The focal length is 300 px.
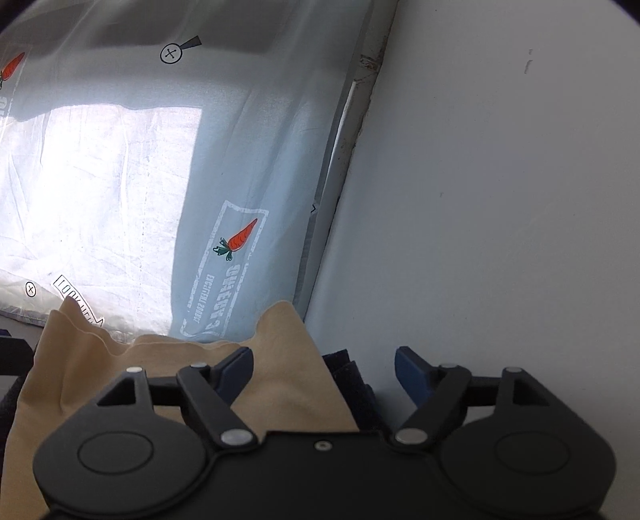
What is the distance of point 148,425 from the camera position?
52 millimetres

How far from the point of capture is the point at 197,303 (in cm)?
39.6

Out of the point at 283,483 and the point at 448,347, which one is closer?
the point at 283,483

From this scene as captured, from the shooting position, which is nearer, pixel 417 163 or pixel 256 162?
pixel 417 163

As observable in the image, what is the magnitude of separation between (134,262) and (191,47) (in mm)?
300

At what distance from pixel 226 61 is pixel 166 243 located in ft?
0.806

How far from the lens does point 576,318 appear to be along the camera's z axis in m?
0.083

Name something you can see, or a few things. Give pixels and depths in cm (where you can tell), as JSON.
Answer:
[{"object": "wall", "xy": [500, 220], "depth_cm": 12.9}, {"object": "tan cloth", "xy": [168, 372]}]

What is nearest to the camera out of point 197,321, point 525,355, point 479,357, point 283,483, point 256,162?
point 283,483

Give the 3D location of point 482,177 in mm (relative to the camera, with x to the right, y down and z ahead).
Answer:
(87, -57, 144)

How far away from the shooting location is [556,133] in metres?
0.090

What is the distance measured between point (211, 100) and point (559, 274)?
0.361m

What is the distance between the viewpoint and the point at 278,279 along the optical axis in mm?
403

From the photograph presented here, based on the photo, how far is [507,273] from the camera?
0.123 m

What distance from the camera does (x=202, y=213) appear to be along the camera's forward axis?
1.128 feet

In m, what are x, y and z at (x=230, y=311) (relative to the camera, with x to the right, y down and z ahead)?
(-0.138, 0.047, 0.409)

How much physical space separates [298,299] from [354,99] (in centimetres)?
28.3

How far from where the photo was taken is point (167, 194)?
33.0cm
